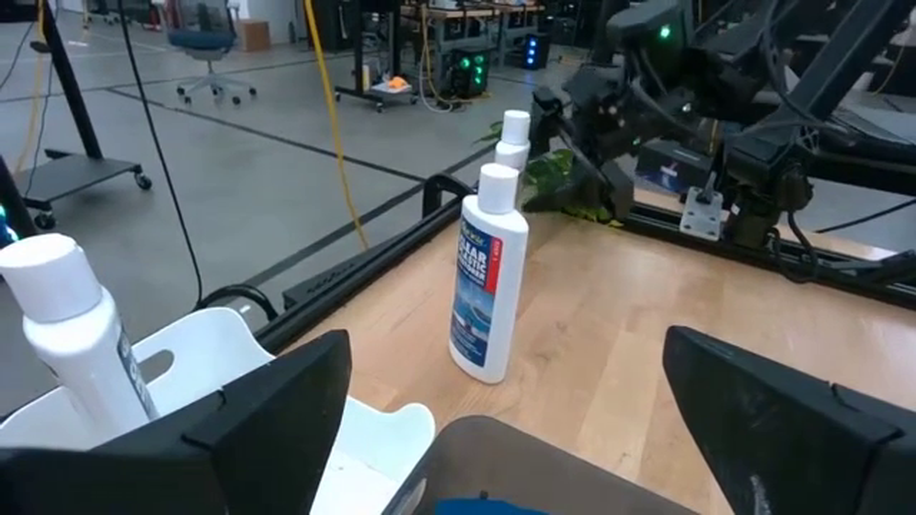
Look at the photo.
In a horizontally flipped copy of this photo, which side of the white bottle seen at 494,226 would the white cap seen at 46,269 be on: left or right?
Answer:
Right
If you covered the left half of this photo with your hand, would most of the white cap seen at 46,269 still be visible?
Answer:
No
Is the sign of range_to(the white cap seen at 46,269) minus range_to(the white bottle seen at 494,226) positive or negative?
Answer:
Negative
